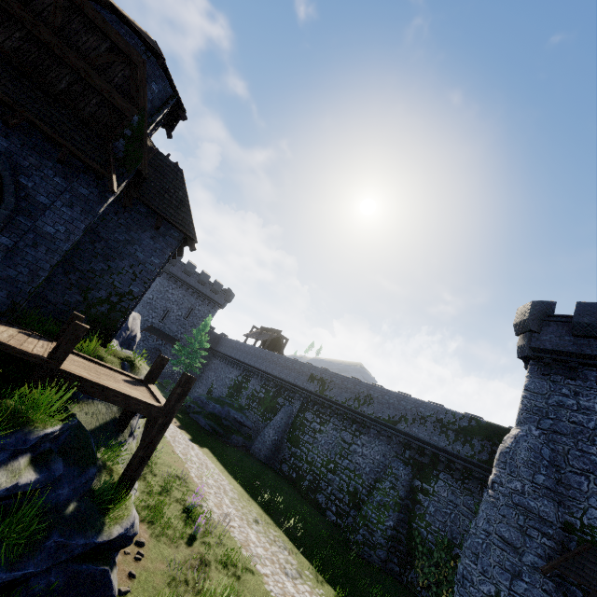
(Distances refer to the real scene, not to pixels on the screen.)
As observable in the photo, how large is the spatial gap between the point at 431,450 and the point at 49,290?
22.4 metres

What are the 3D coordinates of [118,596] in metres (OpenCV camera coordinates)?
(-4.23, 7.01, 7.02)

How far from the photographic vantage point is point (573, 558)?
11312 mm

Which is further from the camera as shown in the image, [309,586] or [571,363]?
[571,363]

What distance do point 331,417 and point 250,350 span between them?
18298 mm

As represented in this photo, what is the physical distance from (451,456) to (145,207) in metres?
22.0

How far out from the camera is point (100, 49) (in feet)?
30.2

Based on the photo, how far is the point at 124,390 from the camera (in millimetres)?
7738

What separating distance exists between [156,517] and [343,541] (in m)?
13.2

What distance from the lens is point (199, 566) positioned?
30.8 ft

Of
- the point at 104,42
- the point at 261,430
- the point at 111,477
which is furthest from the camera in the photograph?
the point at 261,430

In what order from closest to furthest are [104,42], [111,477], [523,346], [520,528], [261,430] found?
[111,477] → [104,42] → [520,528] → [523,346] → [261,430]

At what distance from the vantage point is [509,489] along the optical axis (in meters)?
13.5

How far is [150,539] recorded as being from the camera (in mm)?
9469

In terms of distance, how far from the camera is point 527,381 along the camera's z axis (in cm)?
1593

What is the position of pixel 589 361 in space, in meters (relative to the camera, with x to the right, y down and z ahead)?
(13.89, 3.01, 14.27)

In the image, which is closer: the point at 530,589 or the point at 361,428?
the point at 530,589

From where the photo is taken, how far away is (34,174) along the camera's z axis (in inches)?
328

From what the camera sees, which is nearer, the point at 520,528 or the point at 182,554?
the point at 182,554

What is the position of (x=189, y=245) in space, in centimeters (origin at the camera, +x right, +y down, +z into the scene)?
(-488, -237, 1340)

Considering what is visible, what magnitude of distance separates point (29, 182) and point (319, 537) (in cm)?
2070

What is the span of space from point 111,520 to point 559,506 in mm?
16846

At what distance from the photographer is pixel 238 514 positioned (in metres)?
14.5
